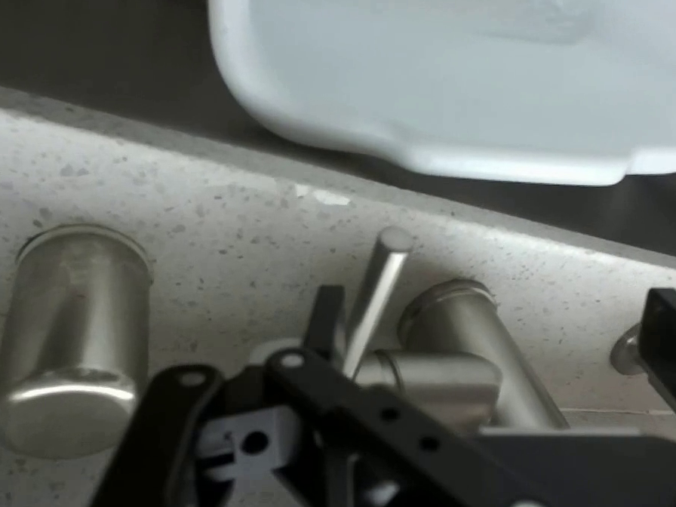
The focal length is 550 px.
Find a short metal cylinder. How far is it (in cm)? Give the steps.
Pixel: (72, 334)
Edge pixels: (53, 458), (101, 226)
Size in the image = sqrt((101 - 53)^2 + (458 - 226)^2) = 237 px
Physical size: about 7.8 cm
Distance = focal length * physical size / size in the image = 550 * 7.8 / 237 = 18.1 cm
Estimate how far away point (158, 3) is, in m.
0.32
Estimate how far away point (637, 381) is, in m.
0.39
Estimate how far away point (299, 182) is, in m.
0.22
